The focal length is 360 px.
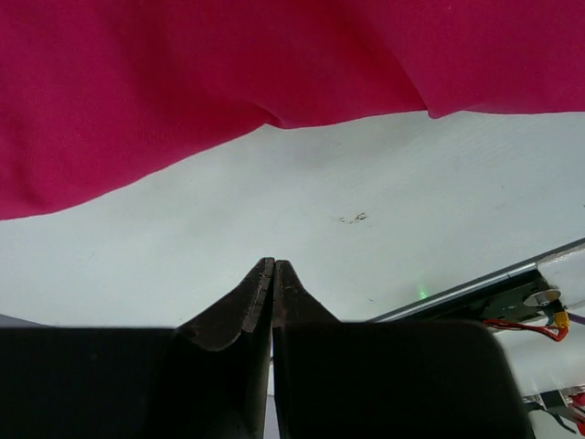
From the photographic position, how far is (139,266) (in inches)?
9.92

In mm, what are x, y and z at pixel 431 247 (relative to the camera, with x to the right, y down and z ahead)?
(101, 15, 251)

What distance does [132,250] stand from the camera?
0.776ft

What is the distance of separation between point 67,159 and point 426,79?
15.4 centimetres

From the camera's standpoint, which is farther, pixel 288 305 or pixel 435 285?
pixel 435 285

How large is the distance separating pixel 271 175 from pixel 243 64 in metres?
0.066

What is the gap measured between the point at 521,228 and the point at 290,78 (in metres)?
0.195

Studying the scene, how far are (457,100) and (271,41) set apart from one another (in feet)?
0.258

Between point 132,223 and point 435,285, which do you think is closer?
point 132,223

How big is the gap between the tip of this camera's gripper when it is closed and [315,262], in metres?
0.113

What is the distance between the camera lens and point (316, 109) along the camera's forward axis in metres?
0.149

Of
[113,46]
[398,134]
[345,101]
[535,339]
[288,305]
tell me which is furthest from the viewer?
[535,339]

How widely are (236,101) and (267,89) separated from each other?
1.4 centimetres

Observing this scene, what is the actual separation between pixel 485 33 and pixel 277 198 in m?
0.122

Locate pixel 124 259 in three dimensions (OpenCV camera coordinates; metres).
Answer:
(-0.113, 0.023, 0.244)

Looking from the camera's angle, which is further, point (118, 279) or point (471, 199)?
point (118, 279)

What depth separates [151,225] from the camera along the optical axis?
0.714ft

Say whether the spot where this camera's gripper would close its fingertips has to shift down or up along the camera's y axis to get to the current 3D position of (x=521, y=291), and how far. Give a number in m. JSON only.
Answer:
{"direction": "down", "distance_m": 0.042}

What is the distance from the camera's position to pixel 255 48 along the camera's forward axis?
5.06 inches

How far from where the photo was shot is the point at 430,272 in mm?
278

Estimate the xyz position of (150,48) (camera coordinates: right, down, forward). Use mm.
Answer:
(-49, -63, 126)

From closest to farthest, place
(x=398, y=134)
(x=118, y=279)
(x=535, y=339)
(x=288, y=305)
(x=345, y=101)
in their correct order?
(x=288, y=305) → (x=345, y=101) → (x=398, y=134) → (x=118, y=279) → (x=535, y=339)

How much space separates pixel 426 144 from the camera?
7.00 inches

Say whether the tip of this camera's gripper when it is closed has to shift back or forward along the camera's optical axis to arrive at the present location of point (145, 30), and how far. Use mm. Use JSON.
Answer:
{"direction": "back", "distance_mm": 28}

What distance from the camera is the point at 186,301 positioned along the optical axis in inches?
11.69

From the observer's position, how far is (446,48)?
0.418 ft

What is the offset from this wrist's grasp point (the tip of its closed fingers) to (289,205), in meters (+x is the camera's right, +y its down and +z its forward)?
(0.006, -0.029, 0.060)
